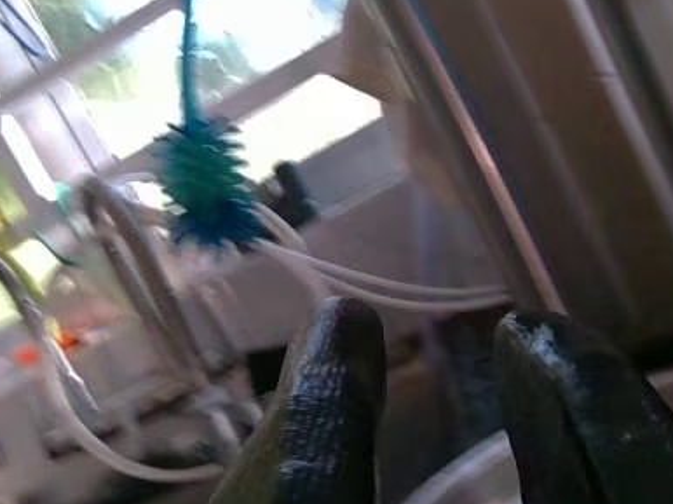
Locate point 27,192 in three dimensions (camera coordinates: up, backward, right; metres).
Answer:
(0.053, -0.636, -0.278)

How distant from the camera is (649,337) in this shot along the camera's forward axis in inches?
12.91

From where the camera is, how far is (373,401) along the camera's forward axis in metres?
0.077

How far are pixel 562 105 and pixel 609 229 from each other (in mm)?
62

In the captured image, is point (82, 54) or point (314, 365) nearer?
point (314, 365)

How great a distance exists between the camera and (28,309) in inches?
23.69

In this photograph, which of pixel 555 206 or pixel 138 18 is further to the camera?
pixel 138 18

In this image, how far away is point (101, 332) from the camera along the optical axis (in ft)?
2.078

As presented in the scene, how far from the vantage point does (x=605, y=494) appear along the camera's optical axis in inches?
2.32

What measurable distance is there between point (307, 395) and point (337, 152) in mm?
560

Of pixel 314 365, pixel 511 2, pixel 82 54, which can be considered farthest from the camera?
pixel 82 54

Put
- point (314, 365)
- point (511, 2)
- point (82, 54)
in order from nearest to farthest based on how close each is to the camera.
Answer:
1. point (314, 365)
2. point (511, 2)
3. point (82, 54)

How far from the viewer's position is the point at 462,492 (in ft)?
0.782

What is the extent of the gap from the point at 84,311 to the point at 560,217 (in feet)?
1.472

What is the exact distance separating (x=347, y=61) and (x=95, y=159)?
1.075 feet

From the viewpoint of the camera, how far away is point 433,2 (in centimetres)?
34.0

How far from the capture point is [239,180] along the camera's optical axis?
0.425 metres

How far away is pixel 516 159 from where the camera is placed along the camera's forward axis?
13.34 inches

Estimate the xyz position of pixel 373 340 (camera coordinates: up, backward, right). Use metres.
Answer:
(-0.012, -0.090, 0.005)

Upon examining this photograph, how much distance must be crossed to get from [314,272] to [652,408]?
0.481 meters

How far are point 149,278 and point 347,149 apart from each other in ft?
0.865

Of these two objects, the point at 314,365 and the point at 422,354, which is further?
the point at 422,354

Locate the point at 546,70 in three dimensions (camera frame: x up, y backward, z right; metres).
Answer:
(0.083, -0.321, 0.096)
